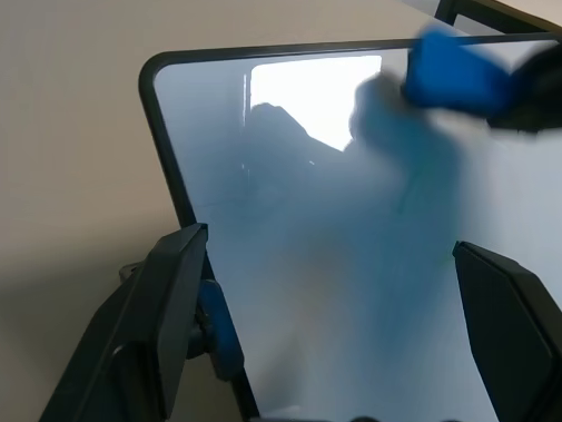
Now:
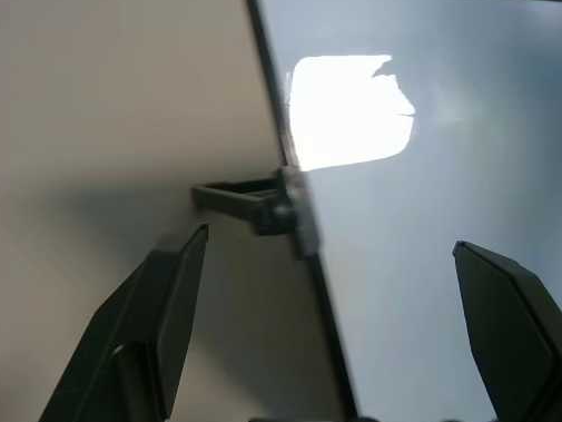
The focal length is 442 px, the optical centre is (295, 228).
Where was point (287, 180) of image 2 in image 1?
moved
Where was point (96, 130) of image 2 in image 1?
[40, 198]
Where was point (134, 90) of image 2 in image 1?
[82, 145]
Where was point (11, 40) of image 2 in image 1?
out of view
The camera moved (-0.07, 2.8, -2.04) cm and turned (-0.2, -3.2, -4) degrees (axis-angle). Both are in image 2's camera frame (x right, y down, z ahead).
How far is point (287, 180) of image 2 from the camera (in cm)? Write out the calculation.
In image 1: it moved, so can't triangulate
Estimated depth: about 13.3 cm
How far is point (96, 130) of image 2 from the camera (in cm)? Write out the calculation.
In image 1: (40, 198)
Lens distortion: small
Without the rotation = (40, 198) rotated by (0.2, 3.2, 4) degrees = (74, 181)
Shift in y = 181 - 130 = 51 px
Pixels from centre = 181 - 228 = -47 px
Depth = (focal length * move down - pixels from centre * move ahead) / shift = (442 * 2.8 - (-47) * (-2.04)) / 51 = (1237.6 - 95.88) / 51 = 1141.72 / 51 = 22.4 cm
